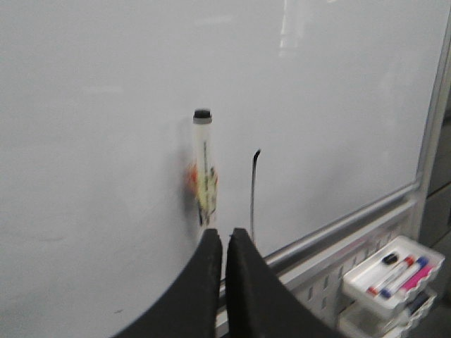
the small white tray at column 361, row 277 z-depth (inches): 23.2
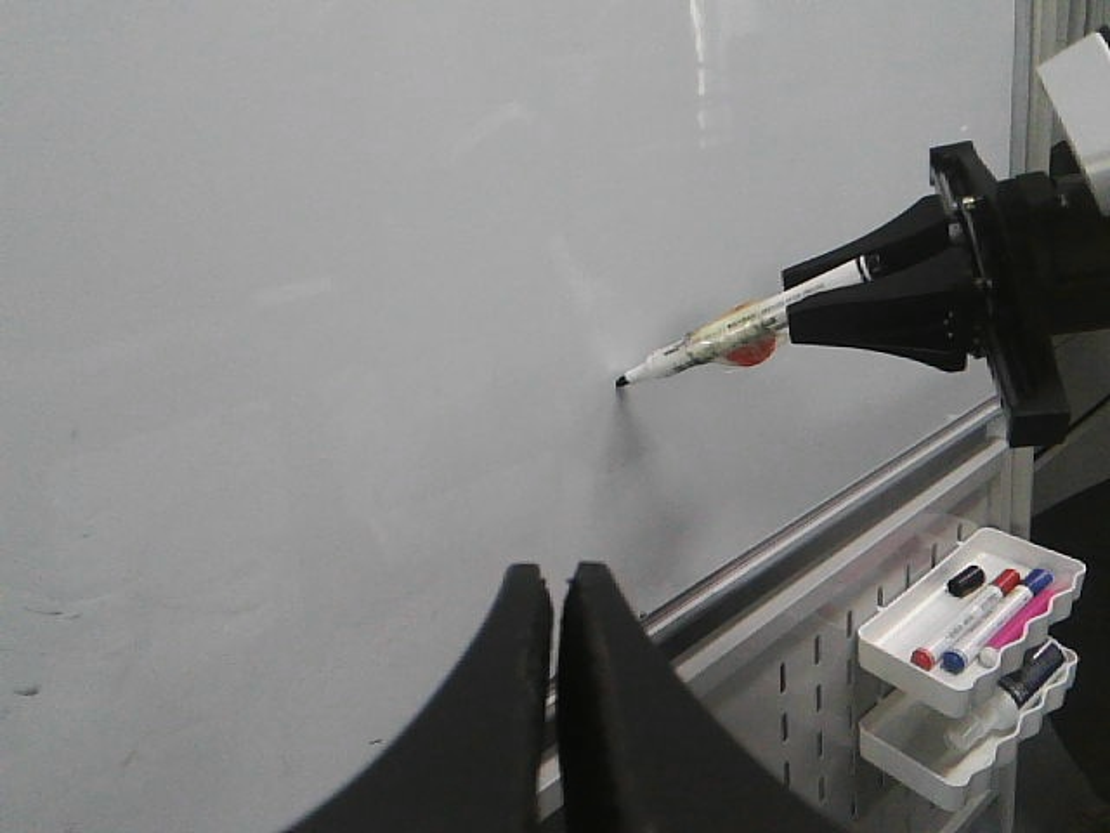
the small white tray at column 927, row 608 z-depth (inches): 26.6
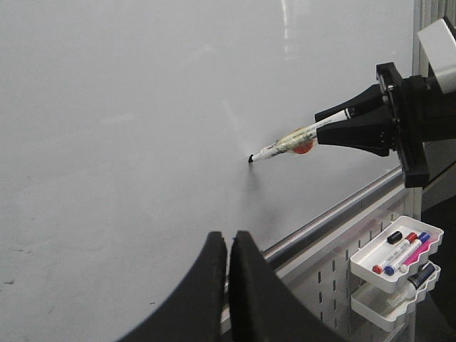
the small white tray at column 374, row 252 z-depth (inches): 26.3
